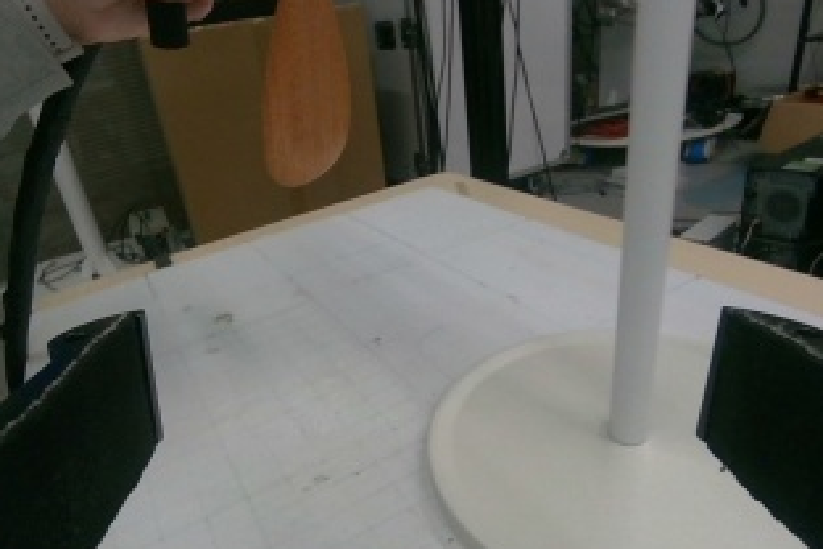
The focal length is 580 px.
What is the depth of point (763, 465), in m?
0.079
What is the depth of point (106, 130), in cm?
282.3
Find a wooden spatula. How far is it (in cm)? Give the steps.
Position in the image: (307, 101)
Edges: (267, 89), (349, 89)
Span in pixels = 349 - 267 = 82 px
Physical span ≈ 4.4 cm
Distance = focal length × physical span / span in pixels = 580 × 4.4 / 82 = 31.1 cm
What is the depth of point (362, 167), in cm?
239.1
